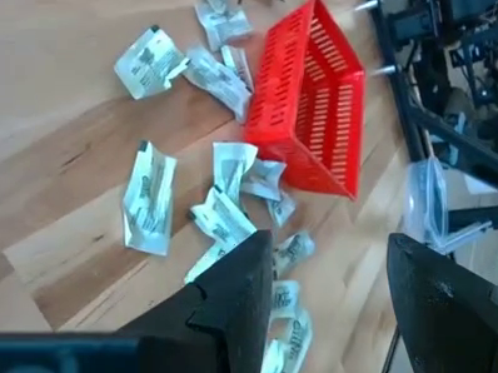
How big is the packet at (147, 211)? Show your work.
Physical size ≈ 6.3 cm
Edge pixels: (144, 251), (152, 145)
Size in the image = √((152 − 144)² + (251 − 145)²) = 106 px
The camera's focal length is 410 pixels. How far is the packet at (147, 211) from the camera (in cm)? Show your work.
Distance from the camera = focal length × physical size ÷ size in the image = 410 × 6.3 ÷ 106 = 24.4 cm
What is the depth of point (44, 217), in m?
0.188
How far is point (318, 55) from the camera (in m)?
0.399
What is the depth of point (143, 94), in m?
0.234
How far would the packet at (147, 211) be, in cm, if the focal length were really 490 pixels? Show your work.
Distance from the camera = focal length × physical size ÷ size in the image = 490 × 6.3 ÷ 106 = 29.1 cm
